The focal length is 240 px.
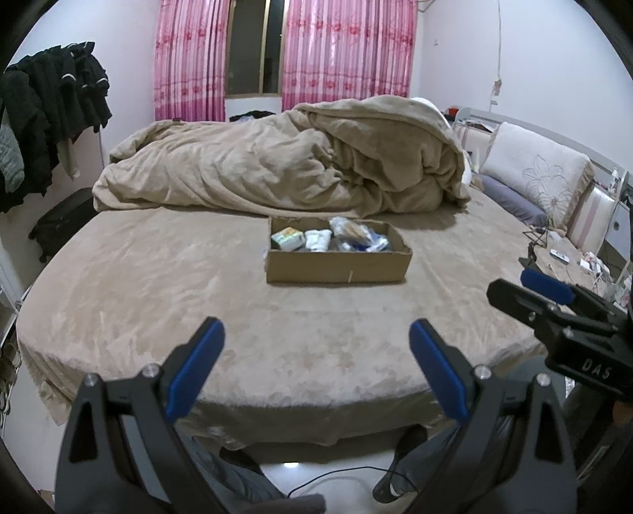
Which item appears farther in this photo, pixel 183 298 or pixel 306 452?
pixel 306 452

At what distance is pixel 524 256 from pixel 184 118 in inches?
128.32

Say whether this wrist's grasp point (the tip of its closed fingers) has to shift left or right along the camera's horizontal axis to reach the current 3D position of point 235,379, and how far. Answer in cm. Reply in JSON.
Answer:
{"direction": "left", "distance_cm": 10.3}

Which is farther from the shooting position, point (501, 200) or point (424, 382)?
point (501, 200)

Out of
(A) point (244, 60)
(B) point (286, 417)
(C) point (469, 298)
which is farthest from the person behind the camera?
(A) point (244, 60)

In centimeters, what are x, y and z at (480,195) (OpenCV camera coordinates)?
(88.4, -31.9, 104.9)

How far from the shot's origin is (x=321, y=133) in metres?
0.609

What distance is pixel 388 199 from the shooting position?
2.165 feet

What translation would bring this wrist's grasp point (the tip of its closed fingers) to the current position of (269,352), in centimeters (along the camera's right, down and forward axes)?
(-6.2, 9.7, 17.9)

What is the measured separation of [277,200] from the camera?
60.5cm

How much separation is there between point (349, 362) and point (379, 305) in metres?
0.121

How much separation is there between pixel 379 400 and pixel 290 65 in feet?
9.885

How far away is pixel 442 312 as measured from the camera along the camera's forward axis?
38.3 centimetres

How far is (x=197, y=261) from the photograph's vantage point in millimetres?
441

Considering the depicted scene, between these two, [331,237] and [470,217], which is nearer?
[331,237]

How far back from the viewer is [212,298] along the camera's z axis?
0.367 metres

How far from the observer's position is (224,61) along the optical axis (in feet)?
6.578

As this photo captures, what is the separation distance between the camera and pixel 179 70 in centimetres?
188.3

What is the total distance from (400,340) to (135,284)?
47.4 cm

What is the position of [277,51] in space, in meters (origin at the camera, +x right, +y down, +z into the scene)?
(-0.448, -2.448, 2.118)

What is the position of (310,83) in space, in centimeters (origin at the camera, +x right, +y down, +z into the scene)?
(-4.7, -197.2, 227.6)

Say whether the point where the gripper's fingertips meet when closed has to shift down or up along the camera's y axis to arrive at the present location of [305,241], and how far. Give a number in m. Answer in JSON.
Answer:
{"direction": "up", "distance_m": 0.060}

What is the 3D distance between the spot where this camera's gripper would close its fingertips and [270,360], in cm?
20.9

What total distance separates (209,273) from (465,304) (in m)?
0.487

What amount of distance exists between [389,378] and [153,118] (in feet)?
11.239

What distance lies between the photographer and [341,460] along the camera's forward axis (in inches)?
20.18

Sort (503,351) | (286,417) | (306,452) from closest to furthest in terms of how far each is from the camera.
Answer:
1. (286,417)
2. (503,351)
3. (306,452)
